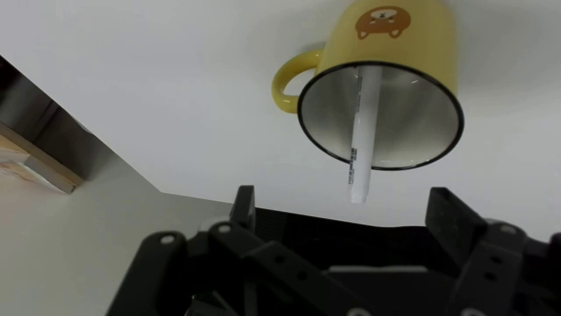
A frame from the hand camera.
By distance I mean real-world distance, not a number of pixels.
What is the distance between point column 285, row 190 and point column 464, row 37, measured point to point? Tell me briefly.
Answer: The distance is about 33.7 cm.
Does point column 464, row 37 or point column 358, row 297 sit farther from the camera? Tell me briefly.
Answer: Point column 464, row 37, I'd say.
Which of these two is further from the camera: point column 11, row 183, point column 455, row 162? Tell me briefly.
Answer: Point column 11, row 183 is farther.
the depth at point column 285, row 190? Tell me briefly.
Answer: Roughly 50.7 cm.
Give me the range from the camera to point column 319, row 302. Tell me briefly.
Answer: About 7.3 cm.
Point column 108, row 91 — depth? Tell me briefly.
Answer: 42.0 cm, roughly.
